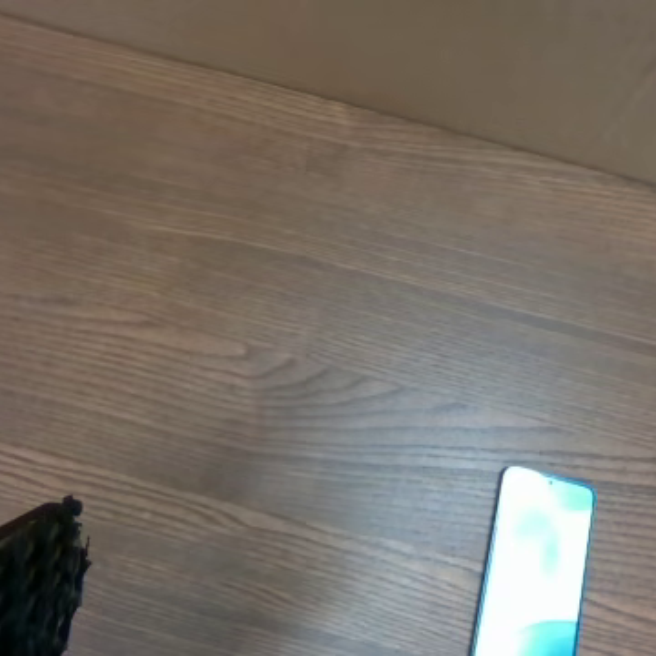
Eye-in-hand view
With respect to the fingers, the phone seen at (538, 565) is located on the right.
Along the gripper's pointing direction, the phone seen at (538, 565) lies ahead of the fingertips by 255mm.
